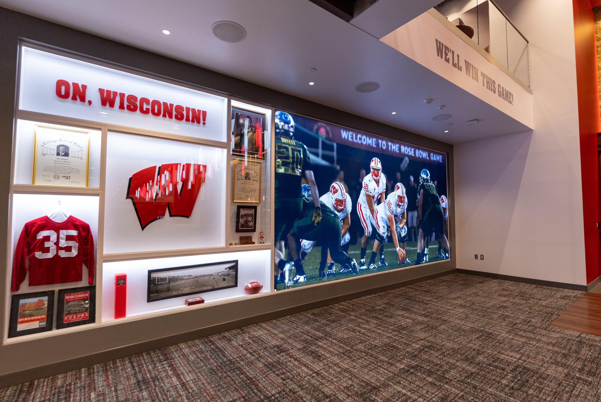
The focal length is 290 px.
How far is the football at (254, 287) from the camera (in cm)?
371.1
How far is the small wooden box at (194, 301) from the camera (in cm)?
327.5
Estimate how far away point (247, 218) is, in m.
3.72
